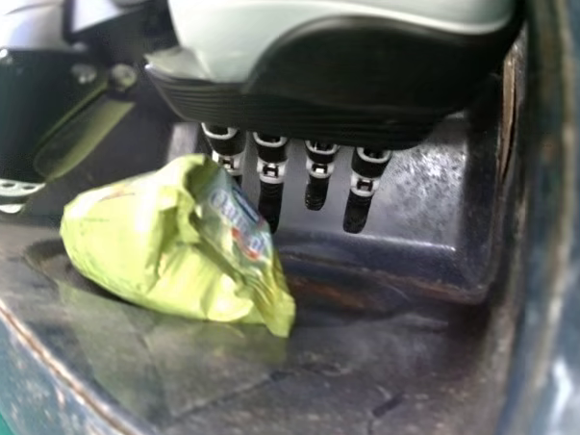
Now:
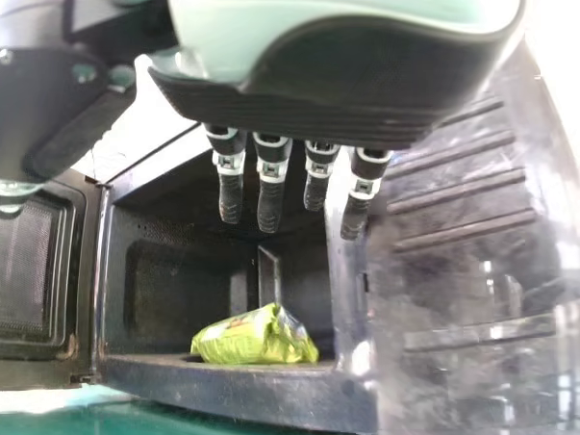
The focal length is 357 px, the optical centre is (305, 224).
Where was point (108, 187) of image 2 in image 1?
out of view
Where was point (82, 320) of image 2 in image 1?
out of view
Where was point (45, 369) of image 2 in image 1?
out of view
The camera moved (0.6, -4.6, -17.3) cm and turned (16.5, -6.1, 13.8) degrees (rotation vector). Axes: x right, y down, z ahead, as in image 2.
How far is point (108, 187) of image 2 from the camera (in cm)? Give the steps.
In image 1: out of view, so can't triangulate
Depth by eye ≈ 39.6 cm
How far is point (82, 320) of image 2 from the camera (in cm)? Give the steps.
In image 1: out of view, so can't triangulate
Depth by eye ≈ 34.6 cm
